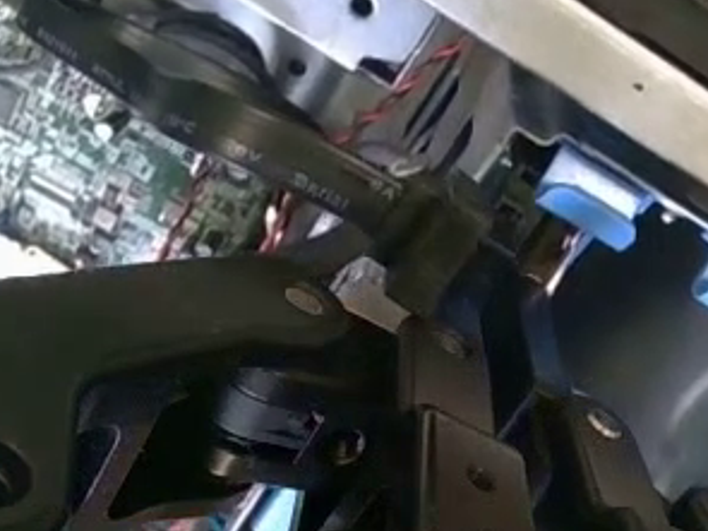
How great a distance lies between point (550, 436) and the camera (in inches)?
4.81

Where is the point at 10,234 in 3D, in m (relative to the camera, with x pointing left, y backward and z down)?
(0.112, -0.325, -0.010)

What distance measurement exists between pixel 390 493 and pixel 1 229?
26.1cm

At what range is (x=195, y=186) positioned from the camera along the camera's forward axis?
1.014 feet

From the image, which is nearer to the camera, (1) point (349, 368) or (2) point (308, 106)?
(1) point (349, 368)

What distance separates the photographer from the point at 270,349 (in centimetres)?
10.4

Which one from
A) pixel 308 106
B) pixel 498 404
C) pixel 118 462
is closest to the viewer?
pixel 118 462

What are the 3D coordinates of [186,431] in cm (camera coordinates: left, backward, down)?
(1.9, -10.8, 1.9)

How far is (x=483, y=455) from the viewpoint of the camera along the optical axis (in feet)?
0.318

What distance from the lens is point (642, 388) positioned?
21.0 cm

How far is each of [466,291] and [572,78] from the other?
39mm

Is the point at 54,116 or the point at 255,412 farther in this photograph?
the point at 54,116

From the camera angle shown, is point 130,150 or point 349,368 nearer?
point 349,368

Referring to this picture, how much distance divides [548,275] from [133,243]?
0.192 metres

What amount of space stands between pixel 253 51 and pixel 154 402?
0.681 ft

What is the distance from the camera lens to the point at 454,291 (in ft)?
0.464

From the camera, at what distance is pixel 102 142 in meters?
0.306

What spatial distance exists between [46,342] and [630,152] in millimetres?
95

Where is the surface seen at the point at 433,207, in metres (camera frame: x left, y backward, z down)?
(-0.012, -0.138, -0.008)

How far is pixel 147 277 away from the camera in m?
0.103

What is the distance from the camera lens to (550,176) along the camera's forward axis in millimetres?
146

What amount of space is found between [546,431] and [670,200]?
1.82 inches

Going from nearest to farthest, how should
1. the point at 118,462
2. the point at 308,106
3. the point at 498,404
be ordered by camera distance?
the point at 118,462
the point at 498,404
the point at 308,106
